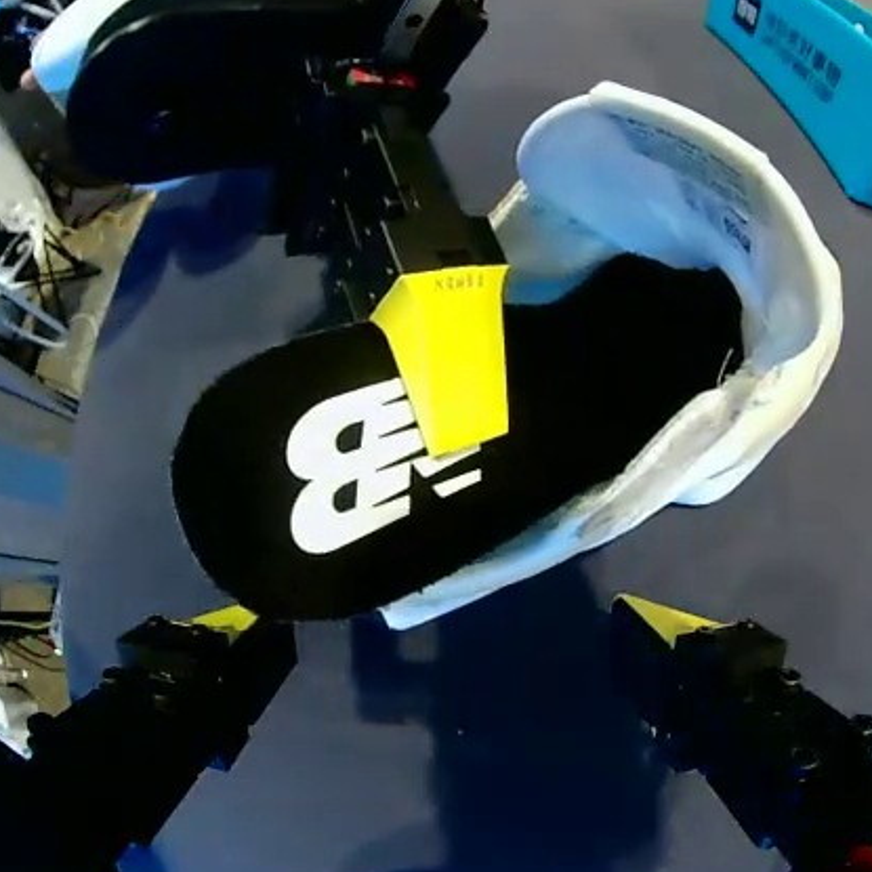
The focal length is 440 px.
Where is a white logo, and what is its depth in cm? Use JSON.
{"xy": [379, 469], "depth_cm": 9.1}
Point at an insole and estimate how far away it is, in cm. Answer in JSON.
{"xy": [314, 503], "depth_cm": 8.5}
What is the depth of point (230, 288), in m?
0.26
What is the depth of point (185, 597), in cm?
20.9
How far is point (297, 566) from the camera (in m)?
0.08
